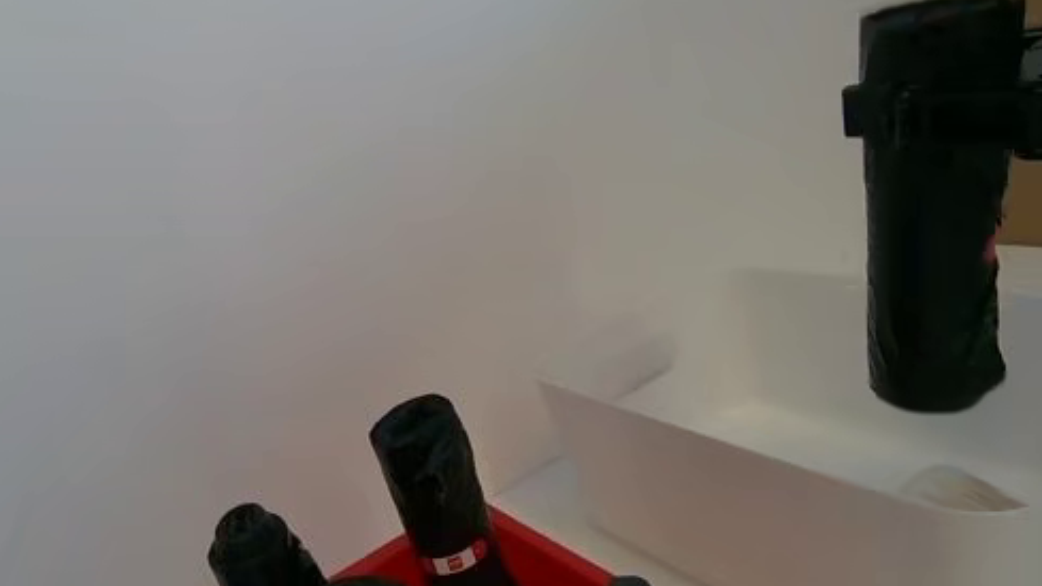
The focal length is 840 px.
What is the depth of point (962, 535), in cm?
31.2
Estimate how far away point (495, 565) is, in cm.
42.2
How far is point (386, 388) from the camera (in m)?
0.561
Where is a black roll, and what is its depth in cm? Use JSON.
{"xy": [420, 440], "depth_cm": 38.8}
